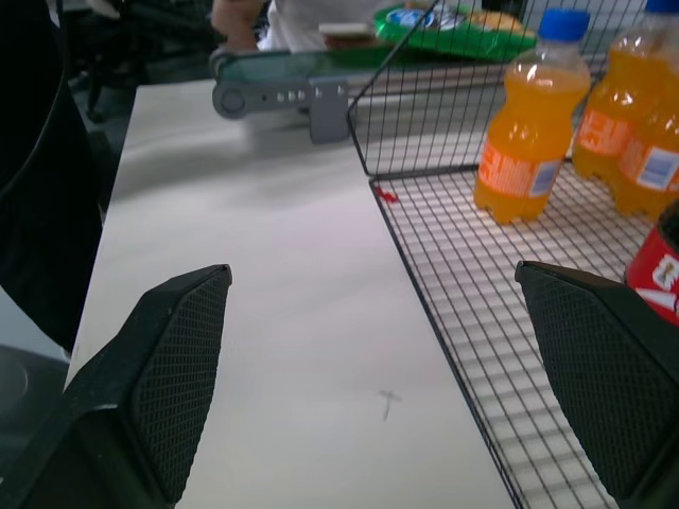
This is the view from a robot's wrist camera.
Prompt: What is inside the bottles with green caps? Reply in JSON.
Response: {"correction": "the visible bottle caps are blue, not green", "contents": "orange liquid"}

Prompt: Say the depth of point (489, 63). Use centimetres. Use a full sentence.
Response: The estimated depth of point (489, 63) from the camera is 47.9 cm.

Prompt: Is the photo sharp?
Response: It is a little soft and grainy, especially in the background.

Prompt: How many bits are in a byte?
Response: Eight bits

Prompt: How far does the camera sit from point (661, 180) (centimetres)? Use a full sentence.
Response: The estimated depth of point (661, 180) from the camera is 34.4 cm.

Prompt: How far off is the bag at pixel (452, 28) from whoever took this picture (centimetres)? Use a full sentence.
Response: From the lens, the bag at pixel (452, 28) is about 46.1 cm away.

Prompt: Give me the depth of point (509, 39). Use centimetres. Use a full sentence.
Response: The distance between the lens and point (509, 39) is 46.7 cm.

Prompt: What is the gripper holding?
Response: Nothing; its jaws are open and empty.

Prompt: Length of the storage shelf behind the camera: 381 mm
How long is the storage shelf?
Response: 381 mm

